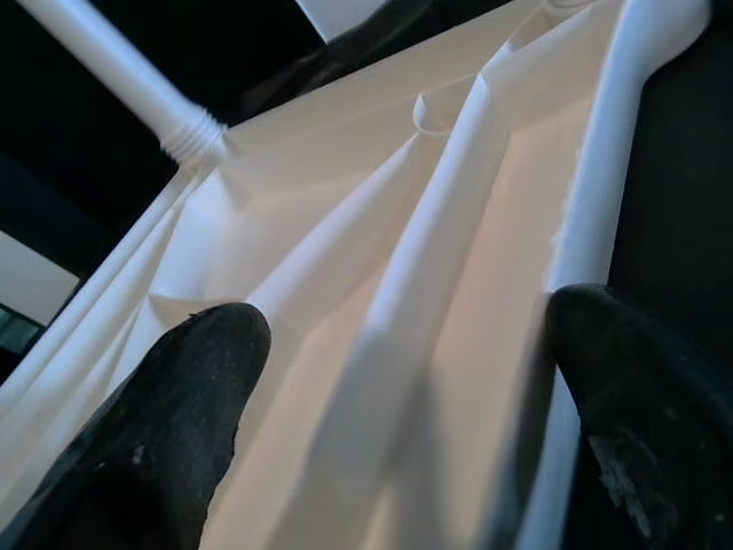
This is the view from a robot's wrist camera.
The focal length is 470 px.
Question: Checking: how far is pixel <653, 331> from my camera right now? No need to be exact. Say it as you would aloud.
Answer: seven centimetres

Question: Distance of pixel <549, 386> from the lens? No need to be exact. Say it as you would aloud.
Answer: nine centimetres

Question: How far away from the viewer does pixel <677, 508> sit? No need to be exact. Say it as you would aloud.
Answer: six centimetres

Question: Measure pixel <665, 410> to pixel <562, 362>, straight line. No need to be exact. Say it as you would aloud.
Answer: three centimetres

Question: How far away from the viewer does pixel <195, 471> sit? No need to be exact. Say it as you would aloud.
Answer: seven centimetres

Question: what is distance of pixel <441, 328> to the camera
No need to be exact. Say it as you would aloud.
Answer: twelve centimetres

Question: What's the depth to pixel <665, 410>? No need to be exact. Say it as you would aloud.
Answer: six centimetres

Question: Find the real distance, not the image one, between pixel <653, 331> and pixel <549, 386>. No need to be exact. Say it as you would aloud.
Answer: three centimetres

